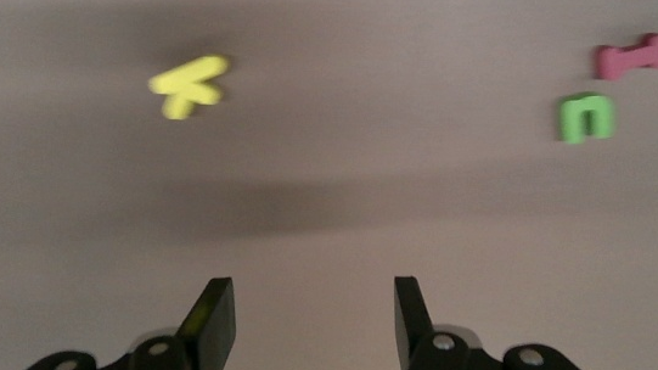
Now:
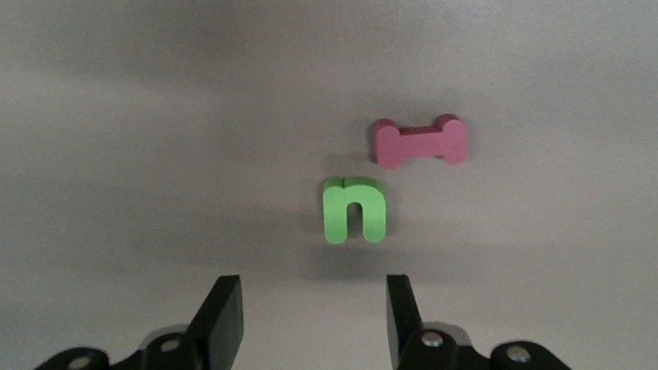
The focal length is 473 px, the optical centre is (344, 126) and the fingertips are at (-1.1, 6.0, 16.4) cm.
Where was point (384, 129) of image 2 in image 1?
[604, 52]
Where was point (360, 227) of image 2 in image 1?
[592, 127]
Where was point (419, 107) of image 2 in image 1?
[627, 31]
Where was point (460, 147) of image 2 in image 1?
out of view
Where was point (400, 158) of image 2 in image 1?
[620, 72]
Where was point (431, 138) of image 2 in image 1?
[640, 52]
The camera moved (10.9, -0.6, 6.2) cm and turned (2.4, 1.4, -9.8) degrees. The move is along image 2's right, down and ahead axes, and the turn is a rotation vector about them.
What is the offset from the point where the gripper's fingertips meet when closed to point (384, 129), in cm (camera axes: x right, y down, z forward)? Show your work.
In image 1: (604, 52)
Lens distortion: small
With the camera's turn undone = (604, 52) rotated by (-2.4, -1.4, 9.8) degrees = (595, 116)
Parallax in x = 595 - 384 = 211 px
Pixels from centre = 595 - 344 = 251 px
Depth = (focal length * move right - pixels from centre * move ahead) / parallax = (473 * 10.9 - 251 * 6.2) / 211 = (5155.7 - 1556.2) / 211 = 3599.5 / 211 = 17.1 cm
Right of the camera = (x - centre x) * depth / focal length = (384 - 344) * 17.1 / 473 = 1.4 cm
Down from the camera = (y - centre y) * depth / focal length = (129 - 126) * 17.1 / 473 = 0.1 cm
From the fingertips = (right, down, depth) - fingertips = (1.4, 0.1, 17.1) - (-1.1, 6.0, 16.4) = (2.5, -5.9, 0.7) cm
If I closed now, would that point be between the fingertips? no
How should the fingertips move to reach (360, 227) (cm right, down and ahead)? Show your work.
In image 1: (592, 127)
Lens distortion: small
With the camera's turn undone = (592, 127) rotated by (-2.4, -1.4, 9.8) degrees = (573, 187)
Parallax in x = 573 - 360 = 213 px
Pixels from centre = 573 - 344 = 229 px
Depth = (focal length * move right - pixels from centre * move ahead) / parallax = (473 * 10.9 - 229 * 6.2) / 213 = (5155.7 - 1419.8) / 213 = 3735.9 / 213 = 17.5 cm
Right of the camera = (x - centre x) * depth / focal length = (360 - 344) * 17.5 / 473 = 0.6 cm
Down from the camera = (y - centre y) * depth / focal length = (227 - 126) * 17.5 / 473 = 3.7 cm
From the fingertips = (right, down, depth) - fingertips = (0.6, 3.7, 17.5) - (-1.1, 6.0, 16.4) = (1.7, -2.3, 1.1) cm
If I closed now, would that point be between the fingertips? no
